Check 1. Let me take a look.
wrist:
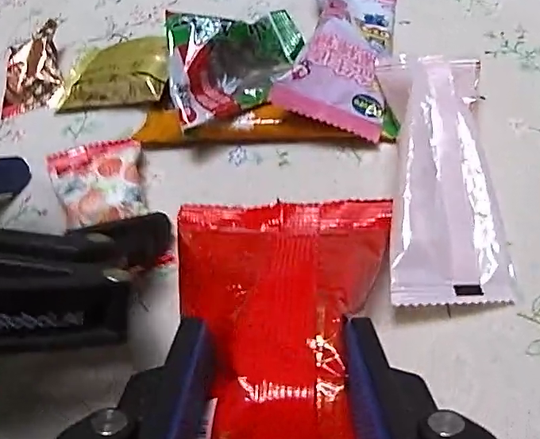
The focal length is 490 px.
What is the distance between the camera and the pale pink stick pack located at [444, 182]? about 18.2 cm
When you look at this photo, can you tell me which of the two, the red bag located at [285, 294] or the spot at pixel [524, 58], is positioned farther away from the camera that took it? the spot at pixel [524, 58]
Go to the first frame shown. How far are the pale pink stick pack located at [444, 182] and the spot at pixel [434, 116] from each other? about 3.3 cm
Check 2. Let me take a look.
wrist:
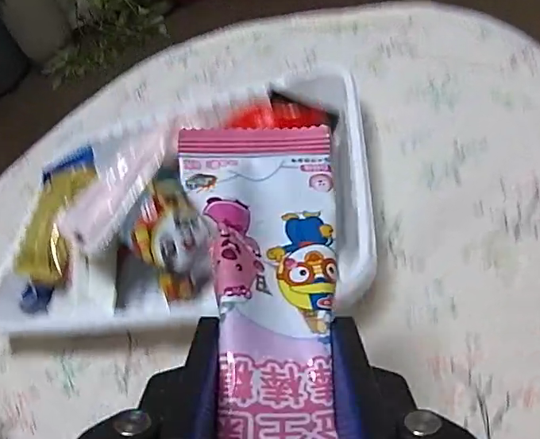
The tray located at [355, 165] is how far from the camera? about 27.5 cm
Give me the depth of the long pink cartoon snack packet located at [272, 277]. about 12.2 cm
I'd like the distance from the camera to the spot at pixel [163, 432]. about 7.6 cm
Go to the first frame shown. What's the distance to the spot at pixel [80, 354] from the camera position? about 17.5 cm
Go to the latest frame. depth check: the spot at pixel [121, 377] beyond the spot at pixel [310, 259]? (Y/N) Y
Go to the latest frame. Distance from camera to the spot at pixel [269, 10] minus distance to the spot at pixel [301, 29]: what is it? about 129.4 cm
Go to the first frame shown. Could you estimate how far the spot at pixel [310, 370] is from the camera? about 10.1 cm
